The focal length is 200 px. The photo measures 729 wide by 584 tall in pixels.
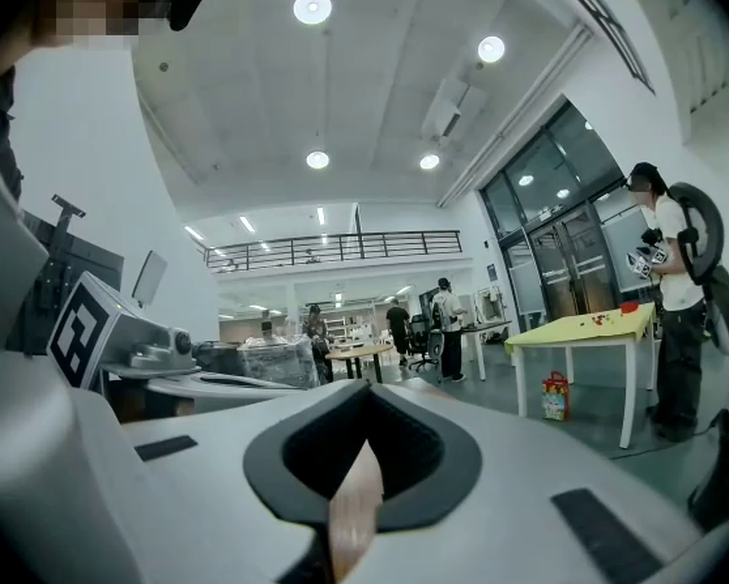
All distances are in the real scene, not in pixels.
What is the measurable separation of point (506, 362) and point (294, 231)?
823.2 cm

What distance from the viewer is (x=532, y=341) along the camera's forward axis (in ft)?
4.01

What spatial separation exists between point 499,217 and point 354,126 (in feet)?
14.82

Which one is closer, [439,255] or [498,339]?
[498,339]

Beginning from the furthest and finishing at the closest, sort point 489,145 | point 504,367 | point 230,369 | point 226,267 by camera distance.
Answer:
point 226,267
point 489,145
point 504,367
point 230,369

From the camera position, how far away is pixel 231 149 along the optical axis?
3985mm

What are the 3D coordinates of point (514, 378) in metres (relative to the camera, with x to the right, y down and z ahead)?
(2.028, 1.197, 2.196)

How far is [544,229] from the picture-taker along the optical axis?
331.1 cm

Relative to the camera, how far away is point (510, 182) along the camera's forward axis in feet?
12.85

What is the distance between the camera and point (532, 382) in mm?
1886

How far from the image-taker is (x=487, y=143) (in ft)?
11.54

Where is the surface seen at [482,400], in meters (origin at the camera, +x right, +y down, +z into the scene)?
(1.333, 1.248, 1.897)

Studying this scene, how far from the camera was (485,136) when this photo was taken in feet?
11.69

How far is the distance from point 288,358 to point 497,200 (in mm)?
6024

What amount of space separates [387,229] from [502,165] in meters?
3.65

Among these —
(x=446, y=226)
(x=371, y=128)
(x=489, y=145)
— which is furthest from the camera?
(x=446, y=226)

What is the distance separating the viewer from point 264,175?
5.02 meters

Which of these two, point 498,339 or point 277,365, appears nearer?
point 277,365

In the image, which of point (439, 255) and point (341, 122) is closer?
point (341, 122)

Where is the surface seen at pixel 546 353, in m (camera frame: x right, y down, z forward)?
(3.153, 1.098, 2.626)

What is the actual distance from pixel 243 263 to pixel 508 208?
719.9cm

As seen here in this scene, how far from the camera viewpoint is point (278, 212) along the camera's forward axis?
6617 mm

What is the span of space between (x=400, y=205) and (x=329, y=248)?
2.75 m
